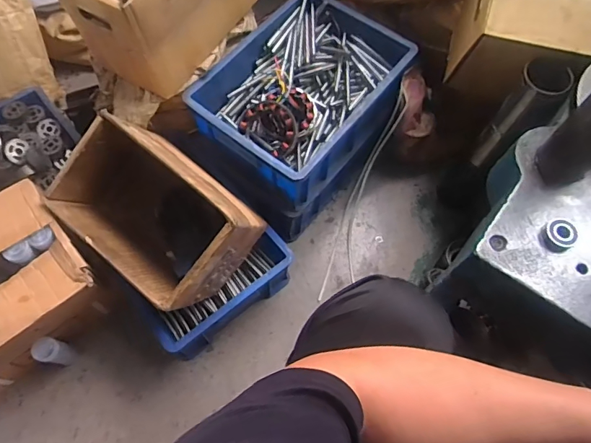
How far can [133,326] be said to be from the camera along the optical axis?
3.075 feet

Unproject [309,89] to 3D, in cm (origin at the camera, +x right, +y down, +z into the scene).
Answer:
(3.1, -29.4, 100.1)

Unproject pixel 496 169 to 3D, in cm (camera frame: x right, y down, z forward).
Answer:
(30.5, -7.9, 68.5)

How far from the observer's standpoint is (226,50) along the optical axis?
3.035 feet

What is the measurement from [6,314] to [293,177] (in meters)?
0.53

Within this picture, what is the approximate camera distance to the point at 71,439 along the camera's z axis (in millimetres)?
866

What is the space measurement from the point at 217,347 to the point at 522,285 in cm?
62.9

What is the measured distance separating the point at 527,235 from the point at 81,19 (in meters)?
0.80

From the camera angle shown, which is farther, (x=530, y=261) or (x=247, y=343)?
(x=247, y=343)

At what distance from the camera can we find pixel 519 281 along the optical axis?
554 millimetres

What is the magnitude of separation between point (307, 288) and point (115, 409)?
1.584 feet

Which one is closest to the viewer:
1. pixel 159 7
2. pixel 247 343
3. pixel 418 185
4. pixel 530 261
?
pixel 530 261

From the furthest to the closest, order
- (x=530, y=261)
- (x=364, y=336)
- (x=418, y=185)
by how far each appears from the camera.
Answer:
1. (x=418, y=185)
2. (x=530, y=261)
3. (x=364, y=336)

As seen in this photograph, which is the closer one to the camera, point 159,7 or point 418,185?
point 159,7

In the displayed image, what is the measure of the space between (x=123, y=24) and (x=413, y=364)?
66.6 cm

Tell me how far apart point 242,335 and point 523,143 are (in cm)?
65.0

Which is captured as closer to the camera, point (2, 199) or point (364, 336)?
point (364, 336)

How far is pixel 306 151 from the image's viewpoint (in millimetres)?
957

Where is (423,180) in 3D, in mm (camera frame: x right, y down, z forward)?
(325, -105, 1139)

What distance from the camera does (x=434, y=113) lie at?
3.599ft

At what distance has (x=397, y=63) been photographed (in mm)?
929

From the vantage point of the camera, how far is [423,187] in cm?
114.1

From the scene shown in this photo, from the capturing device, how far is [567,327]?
0.55 m
